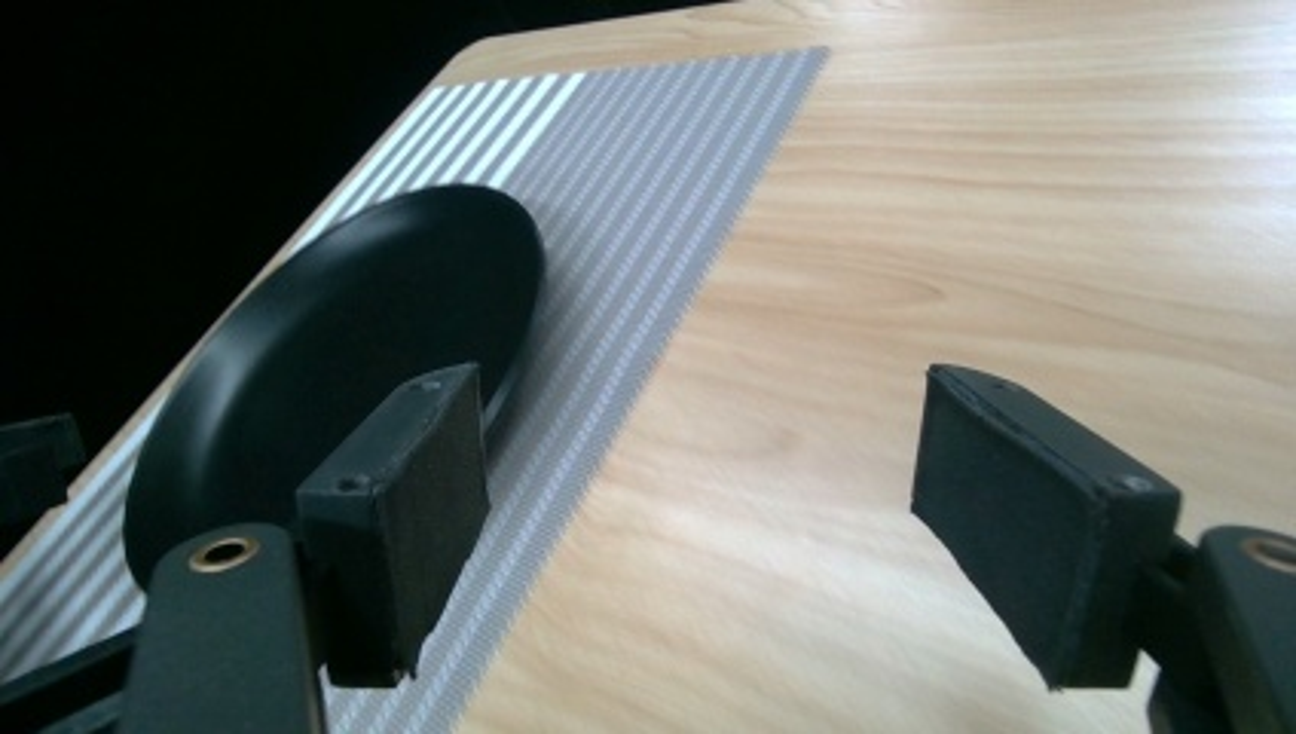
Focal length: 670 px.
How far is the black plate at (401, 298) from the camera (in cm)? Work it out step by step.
Actual size ≈ 20.7 cm
Opposite edges: (132, 483), (538, 239)
Size in the image = √((538 − 132)² + (483 − 239)²) = 474 px
Distance from the camera = focal length × actual size / size in the image = 670 × 20.7 / 474 = 29.3 cm
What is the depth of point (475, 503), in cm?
9.5
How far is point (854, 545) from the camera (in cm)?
17.2
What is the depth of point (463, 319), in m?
0.298
